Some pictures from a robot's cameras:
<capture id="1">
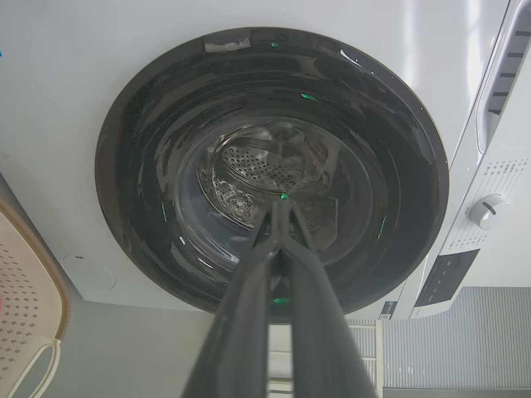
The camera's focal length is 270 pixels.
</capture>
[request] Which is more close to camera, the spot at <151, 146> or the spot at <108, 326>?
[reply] The spot at <151, 146>.
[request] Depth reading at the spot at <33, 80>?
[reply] Roughly 35.9 centimeters.
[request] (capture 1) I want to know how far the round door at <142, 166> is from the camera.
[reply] Roughly 40.7 centimeters.
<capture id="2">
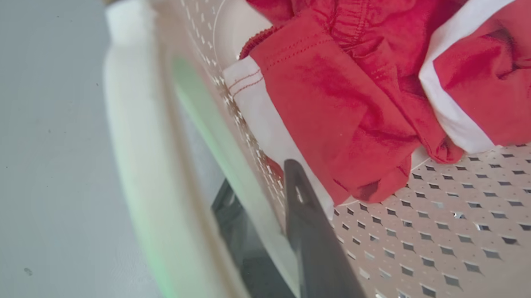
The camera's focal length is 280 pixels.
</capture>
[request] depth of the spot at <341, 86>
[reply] Roughly 20.1 centimeters.
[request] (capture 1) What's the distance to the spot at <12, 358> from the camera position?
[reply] Roughly 42.6 centimeters.
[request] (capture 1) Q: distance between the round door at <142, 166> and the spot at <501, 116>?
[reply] Roughly 50.1 centimeters.
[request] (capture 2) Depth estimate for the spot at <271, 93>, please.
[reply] Roughly 21.1 centimeters.
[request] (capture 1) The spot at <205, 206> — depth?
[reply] Roughly 51.7 centimeters.
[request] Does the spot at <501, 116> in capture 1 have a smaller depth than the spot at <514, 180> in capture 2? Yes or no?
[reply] No.
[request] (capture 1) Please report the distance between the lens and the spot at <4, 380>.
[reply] Roughly 40.3 centimeters.
